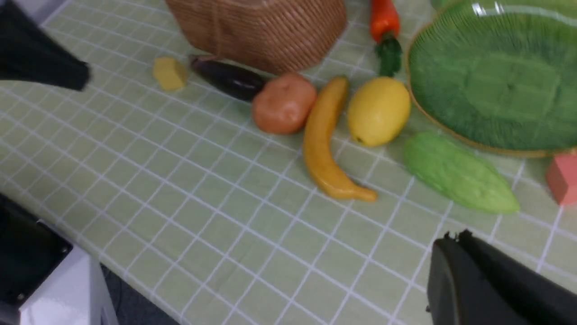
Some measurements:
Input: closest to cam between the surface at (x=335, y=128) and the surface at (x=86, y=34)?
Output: the surface at (x=335, y=128)
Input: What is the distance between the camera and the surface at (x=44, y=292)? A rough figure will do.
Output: 519 mm
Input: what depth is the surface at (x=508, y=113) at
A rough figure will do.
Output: 483 mm
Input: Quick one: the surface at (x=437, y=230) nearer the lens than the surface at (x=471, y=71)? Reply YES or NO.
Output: YES
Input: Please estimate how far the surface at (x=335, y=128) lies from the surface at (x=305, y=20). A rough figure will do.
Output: 147 mm
